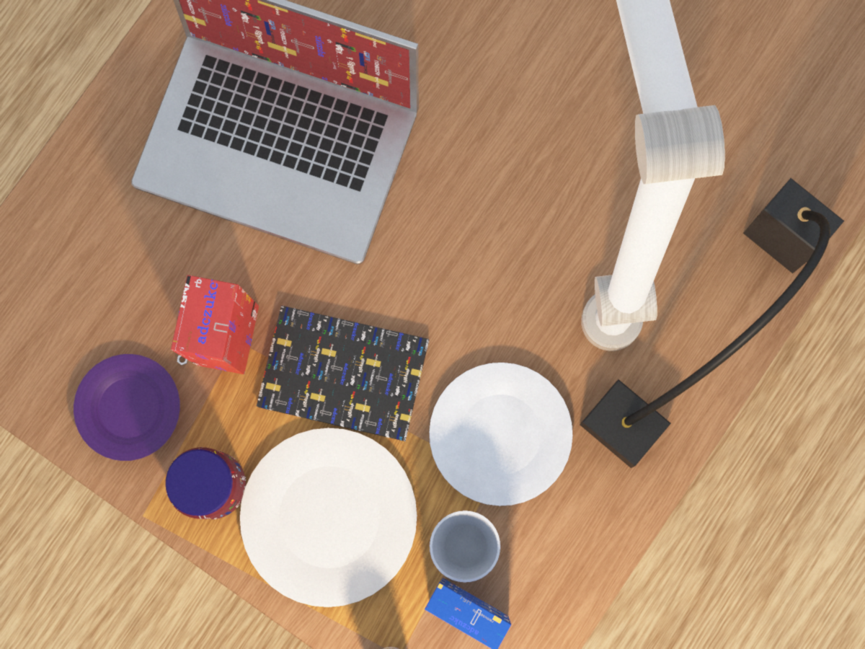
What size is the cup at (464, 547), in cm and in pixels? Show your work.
Actual span ≈ 8.6 cm
Endpoints: (464, 511), (464, 581)
Span in pixels = 581 − 511 = 70 px
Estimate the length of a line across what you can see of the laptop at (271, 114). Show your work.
Actual span ≈ 33.3 cm
Endpoints: (169, 81), (401, 158)
Span in pixels = √((401 − 169)² + (158 − 81)²) = 244 px
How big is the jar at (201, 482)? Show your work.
Actual span ≈ 10.3 cm
Endpoints: (166, 474), (243, 493)
Span in pixels = √((243 − 166)² + (493 − 474)²) = 79 px
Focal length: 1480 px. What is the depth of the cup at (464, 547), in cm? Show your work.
Depth = focal length × actual span / span in pixels = 1480 × 8.6 / 70 = 181.8 cm
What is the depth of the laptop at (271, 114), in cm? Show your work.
Depth = focal length × actual span / span in pixels = 1480 × 33.3 / 244 = 202.0 cm
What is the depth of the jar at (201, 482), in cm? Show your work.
Depth = focal length × actual span / span in pixels = 1480 × 10.3 / 79 = 193.0 cm
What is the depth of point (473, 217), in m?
1.977
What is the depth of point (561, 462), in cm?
191.0
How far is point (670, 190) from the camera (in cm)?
129.2
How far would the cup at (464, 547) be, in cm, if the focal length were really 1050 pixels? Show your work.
Depth = focal length × actual span / span in pixels = 1050 × 8.6 / 70 = 129.0 cm
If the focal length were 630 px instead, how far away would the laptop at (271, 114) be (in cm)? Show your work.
Depth = focal length × actual span / span in pixels = 630 × 33.3 / 244 = 86.0 cm
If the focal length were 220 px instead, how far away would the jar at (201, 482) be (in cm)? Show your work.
Depth = focal length × actual span / span in pixels = 220 × 10.3 / 79 = 28.7 cm
